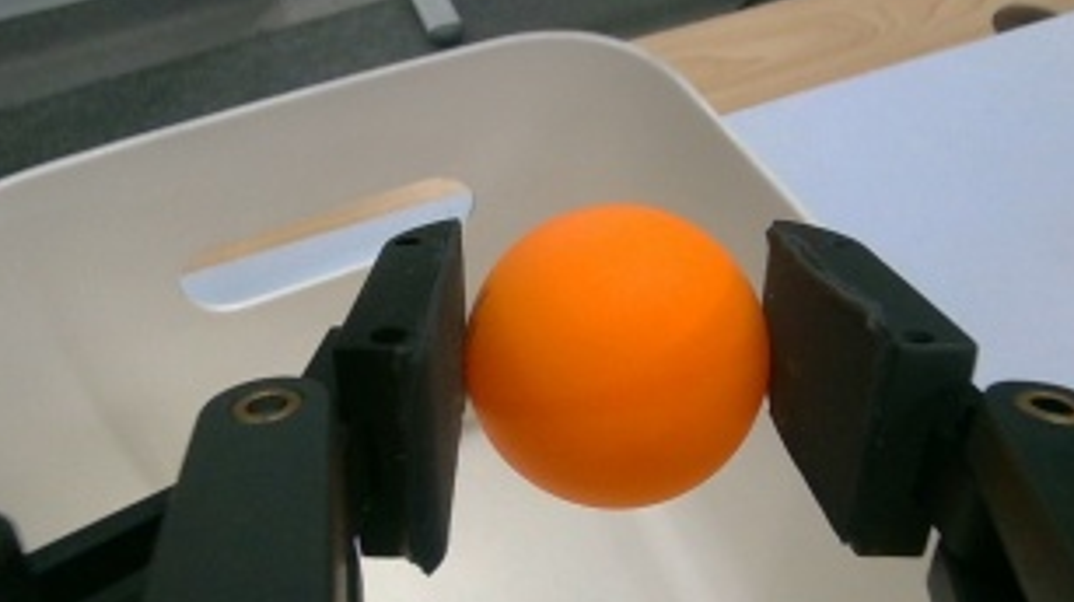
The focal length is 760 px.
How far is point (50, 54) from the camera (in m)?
1.502
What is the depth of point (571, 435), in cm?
10.4
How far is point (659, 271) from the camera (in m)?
0.104
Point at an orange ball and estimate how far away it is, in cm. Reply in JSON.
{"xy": [620, 351], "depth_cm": 10.0}
